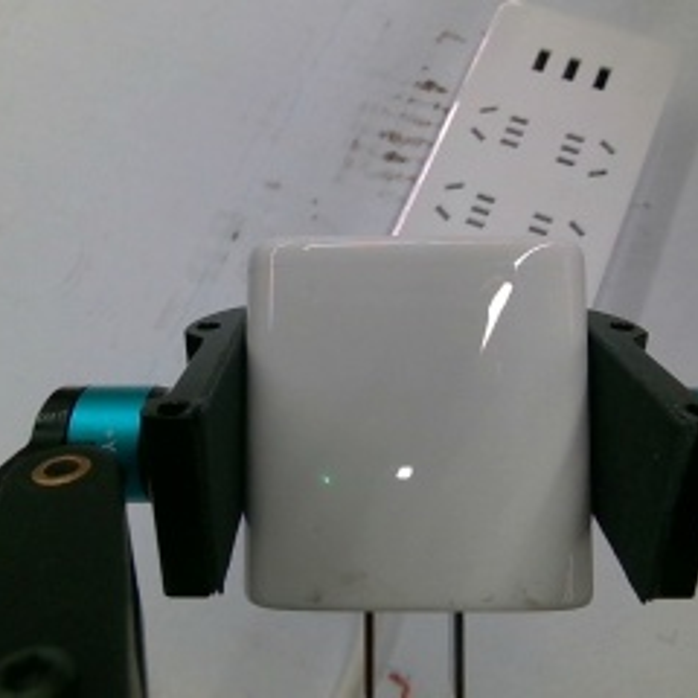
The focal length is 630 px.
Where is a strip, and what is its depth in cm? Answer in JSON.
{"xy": [551, 132], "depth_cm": 27.5}
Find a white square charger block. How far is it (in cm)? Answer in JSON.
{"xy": [411, 423], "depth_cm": 8.8}
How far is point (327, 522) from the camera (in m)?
0.088
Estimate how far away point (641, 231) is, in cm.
28.9
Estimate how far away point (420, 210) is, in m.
0.268
